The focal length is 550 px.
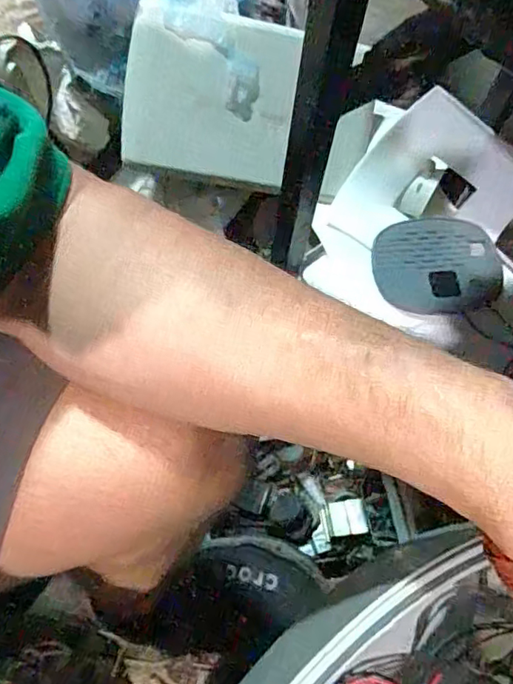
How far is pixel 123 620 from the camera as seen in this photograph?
2.024 feet

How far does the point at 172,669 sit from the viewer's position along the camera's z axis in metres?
0.700

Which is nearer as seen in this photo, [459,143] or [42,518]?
[42,518]

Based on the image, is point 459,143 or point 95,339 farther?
point 459,143

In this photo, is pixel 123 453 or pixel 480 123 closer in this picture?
pixel 123 453

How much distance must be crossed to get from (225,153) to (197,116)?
0.062 metres

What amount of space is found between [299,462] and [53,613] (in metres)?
0.367

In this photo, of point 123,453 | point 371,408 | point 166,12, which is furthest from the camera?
point 166,12

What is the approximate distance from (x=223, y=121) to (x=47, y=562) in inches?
23.94

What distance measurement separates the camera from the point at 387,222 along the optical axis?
0.809 m

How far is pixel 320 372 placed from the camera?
0.746ft

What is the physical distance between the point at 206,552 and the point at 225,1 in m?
0.693

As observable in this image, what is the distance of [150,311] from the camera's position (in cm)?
24.0

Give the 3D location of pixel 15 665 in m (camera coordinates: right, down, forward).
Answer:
(-0.295, 0.395, 0.686)

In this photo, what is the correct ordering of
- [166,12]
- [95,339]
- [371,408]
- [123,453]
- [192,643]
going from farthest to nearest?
[166,12]
[192,643]
[123,453]
[95,339]
[371,408]

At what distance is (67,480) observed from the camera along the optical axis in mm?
277

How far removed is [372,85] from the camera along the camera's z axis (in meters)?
0.512

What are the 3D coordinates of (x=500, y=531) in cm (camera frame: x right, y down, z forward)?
(9.2, 7.1, 20.9)

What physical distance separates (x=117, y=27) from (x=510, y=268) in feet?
2.119

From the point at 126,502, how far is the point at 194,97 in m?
0.610

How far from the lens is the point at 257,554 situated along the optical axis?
0.629m

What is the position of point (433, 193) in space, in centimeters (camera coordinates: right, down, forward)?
(26.1, -21.9, 80.4)

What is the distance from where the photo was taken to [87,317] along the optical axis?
0.829 ft
